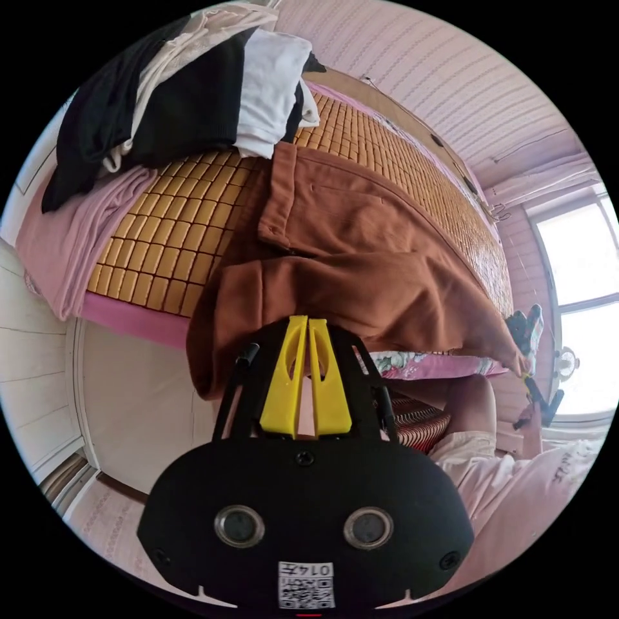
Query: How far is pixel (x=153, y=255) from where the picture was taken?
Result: Around 16.5 centimetres
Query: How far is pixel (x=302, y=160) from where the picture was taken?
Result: Around 21.9 centimetres
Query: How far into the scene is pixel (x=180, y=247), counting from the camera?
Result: Around 17.9 centimetres
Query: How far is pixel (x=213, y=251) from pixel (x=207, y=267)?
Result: Around 2.2 centimetres
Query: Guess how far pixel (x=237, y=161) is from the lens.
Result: Around 21.4 centimetres
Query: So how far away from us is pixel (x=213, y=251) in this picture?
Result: Around 19.4 centimetres
